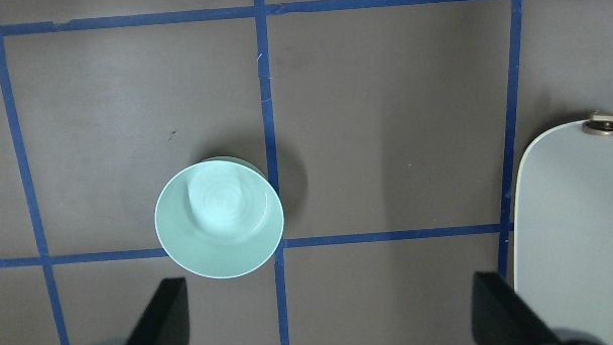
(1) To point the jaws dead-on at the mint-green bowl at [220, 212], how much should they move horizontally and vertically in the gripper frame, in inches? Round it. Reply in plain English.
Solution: It's 3 inches left and 3 inches down in the gripper's frame.
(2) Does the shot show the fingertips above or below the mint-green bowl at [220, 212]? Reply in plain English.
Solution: The fingertips appear below the mint-green bowl at [220, 212] in the shot.
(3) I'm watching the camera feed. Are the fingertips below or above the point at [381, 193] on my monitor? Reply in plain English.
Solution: In the photo, the fingertips are below the point at [381, 193].
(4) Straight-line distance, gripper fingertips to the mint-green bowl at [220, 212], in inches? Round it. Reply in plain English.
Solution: The mint-green bowl is 13 inches away.
